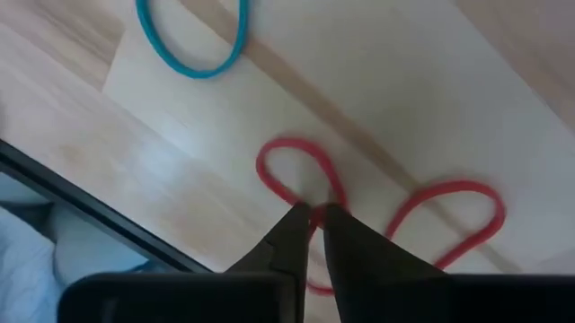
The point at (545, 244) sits 9 cm from the camera.
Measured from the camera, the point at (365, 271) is 7 cm away.
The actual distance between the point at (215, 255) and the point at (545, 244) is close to 11 cm.
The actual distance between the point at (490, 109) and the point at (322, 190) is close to 5 cm.
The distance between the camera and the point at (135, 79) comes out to 8 cm.
